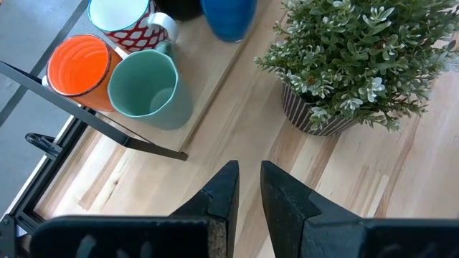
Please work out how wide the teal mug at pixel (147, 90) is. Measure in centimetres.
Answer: 10.7 centimetres.
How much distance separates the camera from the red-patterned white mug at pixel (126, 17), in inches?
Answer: 11.5 inches.
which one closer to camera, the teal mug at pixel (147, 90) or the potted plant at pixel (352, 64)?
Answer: The potted plant.
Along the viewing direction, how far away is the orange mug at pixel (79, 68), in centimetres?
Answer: 30.5 centimetres.
